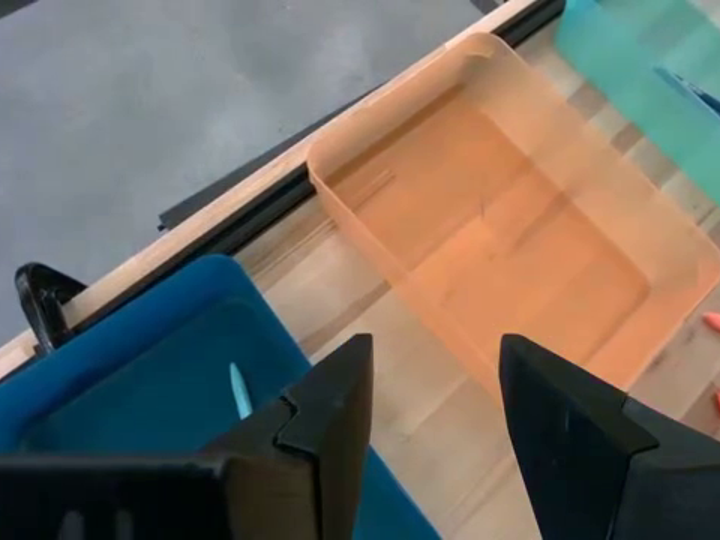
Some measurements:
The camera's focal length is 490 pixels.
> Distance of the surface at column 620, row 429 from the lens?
Its depth is about 0.2 feet.
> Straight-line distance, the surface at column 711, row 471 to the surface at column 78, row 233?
~4.7 feet
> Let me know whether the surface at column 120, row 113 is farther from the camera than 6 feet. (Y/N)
N
